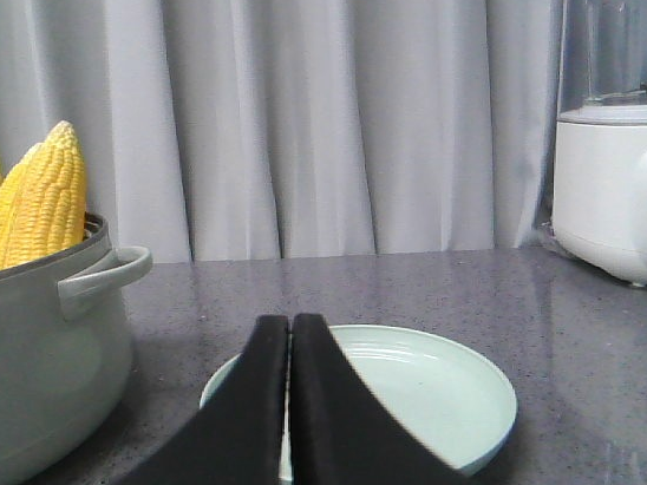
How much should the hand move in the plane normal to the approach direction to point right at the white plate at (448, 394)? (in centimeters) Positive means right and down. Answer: (10.7, 18.8)
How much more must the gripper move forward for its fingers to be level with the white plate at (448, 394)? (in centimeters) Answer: 22.5
